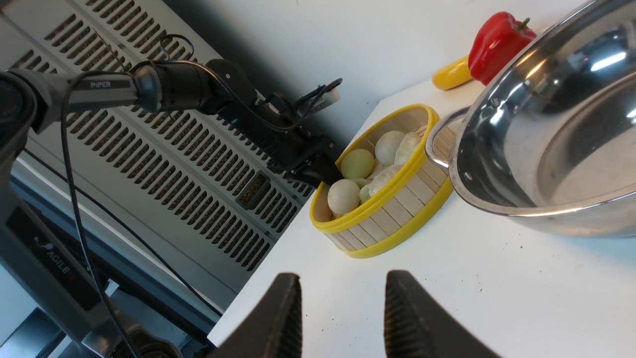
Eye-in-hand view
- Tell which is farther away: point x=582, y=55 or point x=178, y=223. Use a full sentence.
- Of point x=582, y=55 and point x=178, y=223, the more remote from the camera is point x=178, y=223.
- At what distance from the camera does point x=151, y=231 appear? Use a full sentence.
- Along the camera's viewing axis, point x=151, y=231 is 973 mm out.
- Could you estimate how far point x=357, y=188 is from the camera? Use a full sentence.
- The image puts point x=357, y=188 at a depth of 651 mm.
